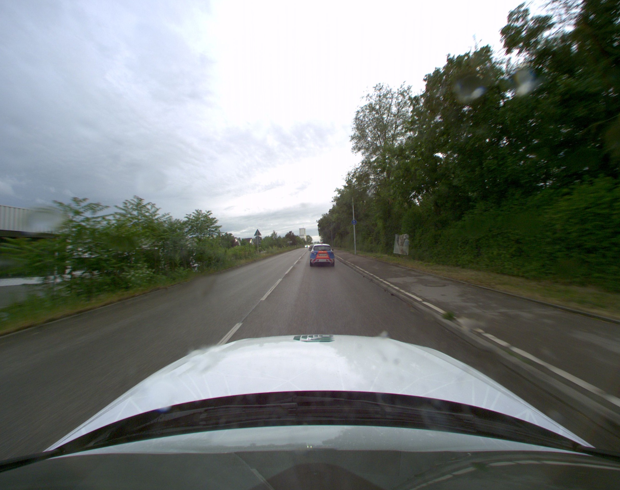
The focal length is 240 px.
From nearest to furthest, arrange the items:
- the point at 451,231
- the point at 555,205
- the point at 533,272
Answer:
1. the point at 555,205
2. the point at 533,272
3. the point at 451,231

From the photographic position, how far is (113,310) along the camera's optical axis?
6107 millimetres

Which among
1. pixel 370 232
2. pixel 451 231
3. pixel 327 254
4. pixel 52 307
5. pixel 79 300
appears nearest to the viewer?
pixel 52 307

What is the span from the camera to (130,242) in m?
8.57

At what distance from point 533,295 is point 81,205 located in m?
12.0

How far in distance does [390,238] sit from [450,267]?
9.62m

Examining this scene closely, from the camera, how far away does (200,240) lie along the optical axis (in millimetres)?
13595

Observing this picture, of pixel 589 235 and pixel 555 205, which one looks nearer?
pixel 589 235

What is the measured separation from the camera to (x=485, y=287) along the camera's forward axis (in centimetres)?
689

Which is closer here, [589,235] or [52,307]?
[52,307]

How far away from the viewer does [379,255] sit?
21.1 meters

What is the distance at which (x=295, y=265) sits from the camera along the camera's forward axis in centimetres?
1793

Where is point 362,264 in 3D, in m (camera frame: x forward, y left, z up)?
(16.51, -3.53, -1.27)

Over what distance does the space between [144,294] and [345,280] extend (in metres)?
7.13

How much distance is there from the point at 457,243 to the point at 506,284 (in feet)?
15.0

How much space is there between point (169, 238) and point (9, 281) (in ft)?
41.1

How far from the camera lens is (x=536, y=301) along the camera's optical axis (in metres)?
5.33

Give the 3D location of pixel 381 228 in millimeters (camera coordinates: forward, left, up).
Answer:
(25104, -7342, 1649)

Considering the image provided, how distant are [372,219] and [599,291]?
90.1 ft

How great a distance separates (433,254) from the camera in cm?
1348

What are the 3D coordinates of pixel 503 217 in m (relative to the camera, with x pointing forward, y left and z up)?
(8.70, -6.89, 0.97)

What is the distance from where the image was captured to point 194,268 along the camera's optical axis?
44.8 ft

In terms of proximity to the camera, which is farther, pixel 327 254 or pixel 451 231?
pixel 327 254
